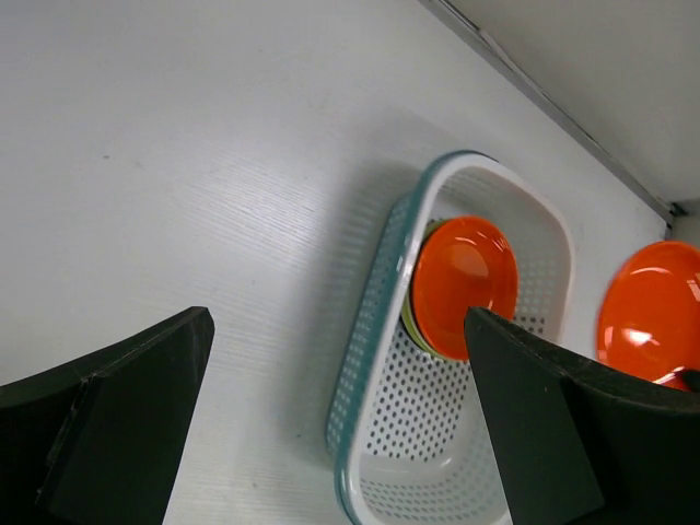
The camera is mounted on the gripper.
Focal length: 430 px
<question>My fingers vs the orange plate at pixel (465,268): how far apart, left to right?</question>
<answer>I'd say 12.6 centimetres right.</answer>
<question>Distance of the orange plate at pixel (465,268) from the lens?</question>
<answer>The orange plate at pixel (465,268) sits about 45.6 centimetres away.</answer>
